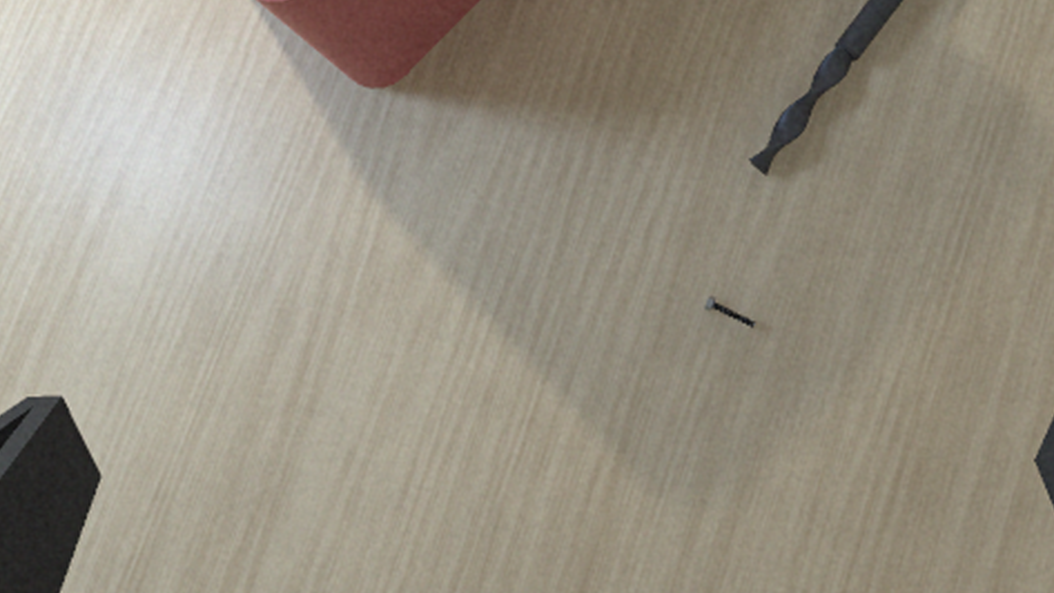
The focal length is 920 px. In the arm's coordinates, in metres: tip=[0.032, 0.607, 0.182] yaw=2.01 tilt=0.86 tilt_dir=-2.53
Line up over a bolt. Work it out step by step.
Bolt: pixel (727, 310)
Going straight down, the gripper lands at: (686, 412)
Offset right in the picture ≈ 0.017 m
Offset up in the picture ≈ 0.035 m
Picture right, in the arm's axes = (cos(yaw), sin(yaw)) = (cos(2.01), sin(2.01)) = (-0.425, 0.905)
Picture up, in the arm's axes = (-sin(yaw), cos(yaw)) = (-0.905, -0.425)
Move = offset right · picture right + offset up · picture up = 0.017 · (-0.425, 0.905) + 0.035 · (-0.905, -0.425) = (-0.039, 0.001) m
New position = tip + move = (0.032, 0.607) + (-0.039, 0.001) = (-0.007, 0.608) m
Length of the move = √((-0.039)² + 0.001²) = 0.039 m
Lined up before the move (within 0.02 m)? 0.039 ≥ 0.02, so no
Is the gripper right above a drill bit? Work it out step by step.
Drill bit: pixel (843, 54)
Going straight down, the gripper lands at: (686, 412)
Offset right in the picture ≈ 0.063 m
Offset up in the picture ≈ 0.126 m
Picture right, in the arm's axes = (cos(yaw), sin(yaw)) = (cos(2.01), sin(2.01)) = (-0.425, 0.905)
Picture up, in the arm's axes = (-sin(yaw), cos(yaw)) = (-0.905, -0.425)
Move = offset right · picture right + offset up · picture up = 0.063 · (-0.425, 0.905) + 0.126 · (-0.905, -0.425) = (-0.141, 0.003) m
New position = tip + move = (0.032, 0.607) + (-0.141, 0.003) = (-0.109, 0.610) m
Length of the move = √((-0.141)² + 0.003²) = 0.141 m
Lined up (within 0.02 m)? 0.141 ≥ 0.02, so no
